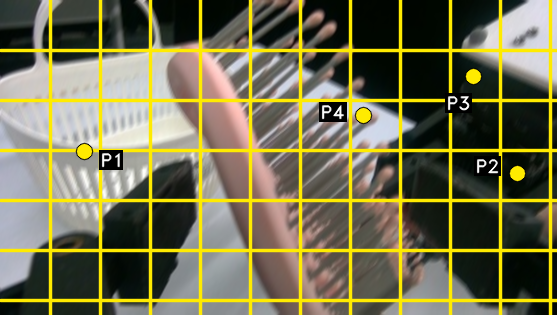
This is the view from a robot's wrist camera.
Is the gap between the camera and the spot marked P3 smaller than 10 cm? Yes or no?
No.
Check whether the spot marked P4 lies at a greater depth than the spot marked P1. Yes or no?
Yes.
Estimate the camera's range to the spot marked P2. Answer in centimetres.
13.9
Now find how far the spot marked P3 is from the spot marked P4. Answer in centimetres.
33.8
